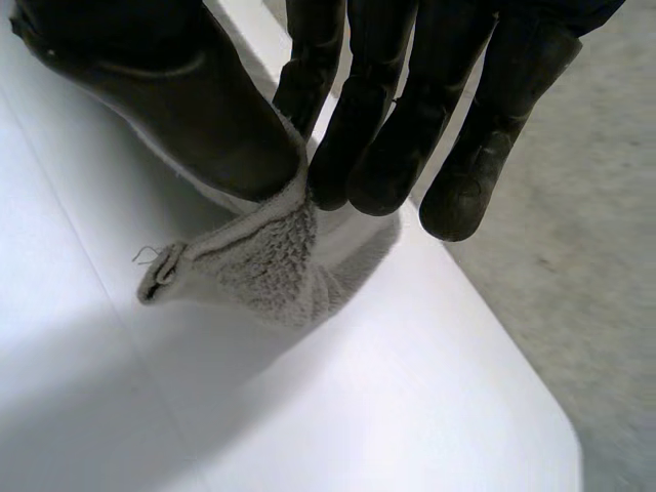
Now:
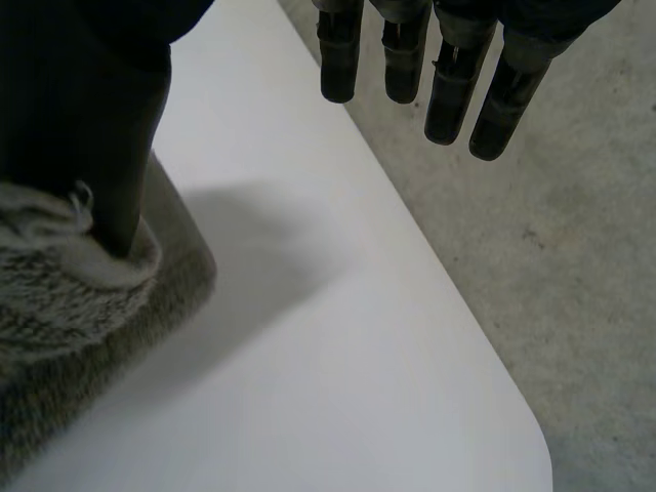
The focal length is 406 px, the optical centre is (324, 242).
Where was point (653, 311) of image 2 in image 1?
[647, 317]
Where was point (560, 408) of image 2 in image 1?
[583, 403]
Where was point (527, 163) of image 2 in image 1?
[535, 208]
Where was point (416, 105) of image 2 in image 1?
hidden
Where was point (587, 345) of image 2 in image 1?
[599, 348]
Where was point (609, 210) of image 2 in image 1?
[602, 240]
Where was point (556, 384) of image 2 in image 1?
[577, 383]
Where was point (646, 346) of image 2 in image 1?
[646, 346]
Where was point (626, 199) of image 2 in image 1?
[614, 231]
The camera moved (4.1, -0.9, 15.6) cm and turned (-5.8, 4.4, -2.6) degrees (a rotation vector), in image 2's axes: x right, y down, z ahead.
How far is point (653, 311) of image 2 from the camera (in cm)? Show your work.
Match in image 1: (647, 317)
Lens distortion: small
With the camera's turn undone = (647, 317) rotated by (5.8, -4.4, 2.6) degrees = (592, 285)
Parallax in x = 592 - 653 = -61 px
Pixels from centre = 592 - 324 = 268 px
Depth = (focal length * move right - pixels from centre * move ahead) / parallax = (406 * 4.1 - 268 * 15.6) / (-61) = (1664.6 - 4180.8) / (-61) = -2516.2 / (-61) = 41.2 cm
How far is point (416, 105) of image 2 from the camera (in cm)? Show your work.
Match in image 1: hidden, so can't triangulate
Depth by eye ~ 48.9 cm
